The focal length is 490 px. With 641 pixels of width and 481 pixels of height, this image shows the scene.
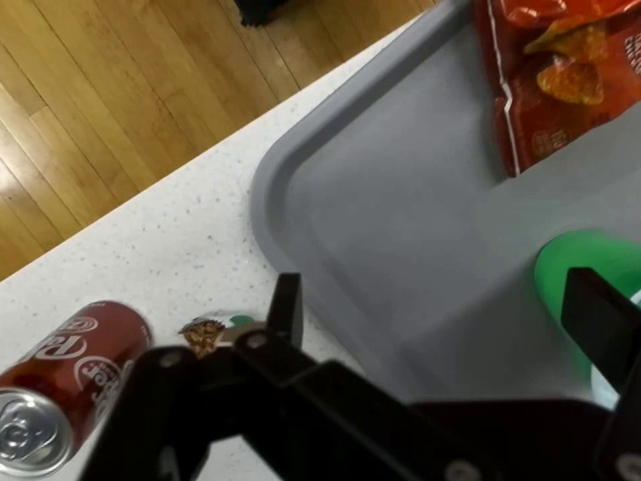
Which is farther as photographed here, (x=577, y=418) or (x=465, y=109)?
(x=465, y=109)

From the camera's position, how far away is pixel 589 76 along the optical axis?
0.23 metres

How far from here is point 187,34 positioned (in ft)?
3.62

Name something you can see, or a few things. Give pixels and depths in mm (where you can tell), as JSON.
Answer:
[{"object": "Dr Pepper can", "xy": [63, 373], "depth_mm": 259}, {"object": "cup", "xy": [577, 260]}]

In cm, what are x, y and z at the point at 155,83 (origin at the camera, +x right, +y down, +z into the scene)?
(-38.0, -36.3, 113.8)

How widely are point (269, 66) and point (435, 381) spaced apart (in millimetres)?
940

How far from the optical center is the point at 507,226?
0.31m

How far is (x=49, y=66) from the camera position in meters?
1.14

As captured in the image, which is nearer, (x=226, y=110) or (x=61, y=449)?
(x=61, y=449)

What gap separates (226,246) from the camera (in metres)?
0.33

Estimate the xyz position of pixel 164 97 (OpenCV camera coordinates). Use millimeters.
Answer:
(-362, -332, 1147)

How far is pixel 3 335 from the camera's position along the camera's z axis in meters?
0.35

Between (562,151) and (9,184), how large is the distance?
4.266ft

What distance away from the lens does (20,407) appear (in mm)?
247

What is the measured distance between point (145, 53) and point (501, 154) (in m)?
1.05

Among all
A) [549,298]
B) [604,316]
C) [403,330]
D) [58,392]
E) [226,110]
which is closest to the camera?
[604,316]

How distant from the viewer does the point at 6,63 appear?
1141mm

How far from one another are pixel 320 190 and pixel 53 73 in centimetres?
109.2
